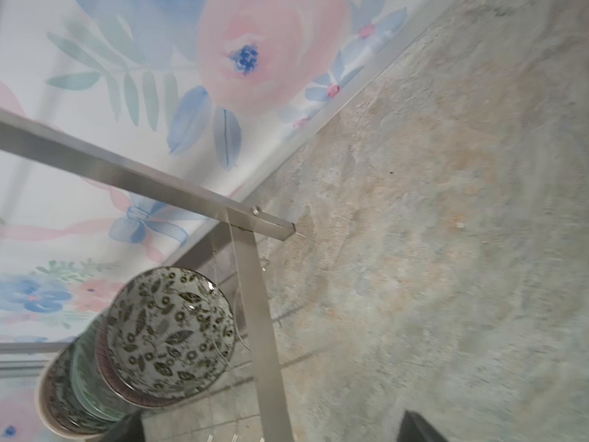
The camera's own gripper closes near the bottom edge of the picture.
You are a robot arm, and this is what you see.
From the fingertips, the distance to the dark-leaf bowl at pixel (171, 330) comes to 25.3 cm.
